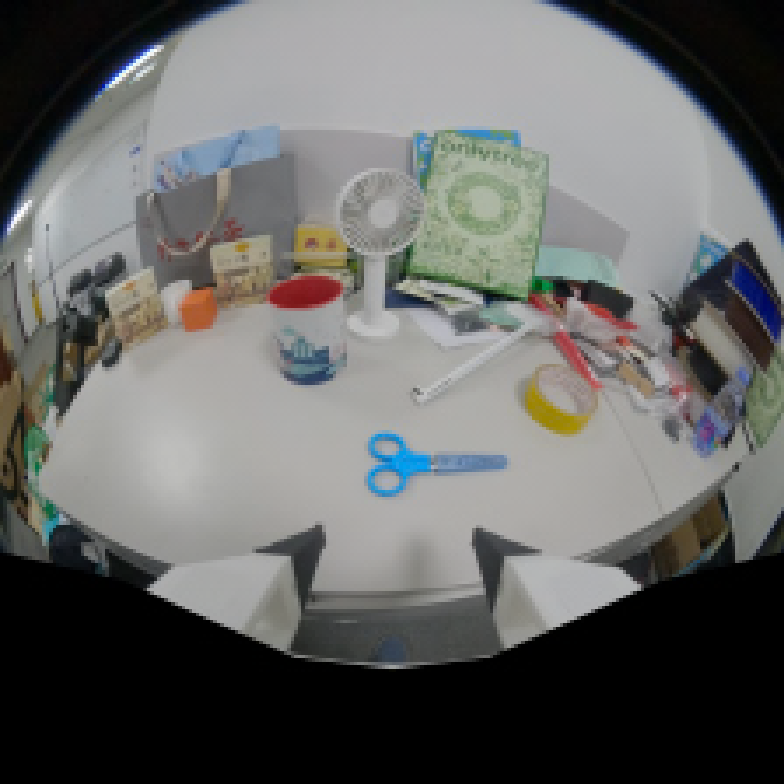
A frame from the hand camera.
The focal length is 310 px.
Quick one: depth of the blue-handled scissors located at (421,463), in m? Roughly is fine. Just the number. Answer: 0.26
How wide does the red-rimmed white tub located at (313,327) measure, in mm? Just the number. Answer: 66
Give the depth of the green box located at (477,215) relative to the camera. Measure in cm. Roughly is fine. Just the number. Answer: 42
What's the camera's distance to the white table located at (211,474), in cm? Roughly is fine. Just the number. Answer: 24
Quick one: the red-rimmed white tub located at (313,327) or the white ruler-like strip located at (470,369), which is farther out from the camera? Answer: white ruler-like strip
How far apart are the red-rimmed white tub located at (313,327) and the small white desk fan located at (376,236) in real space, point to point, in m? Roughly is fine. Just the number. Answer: 0.13
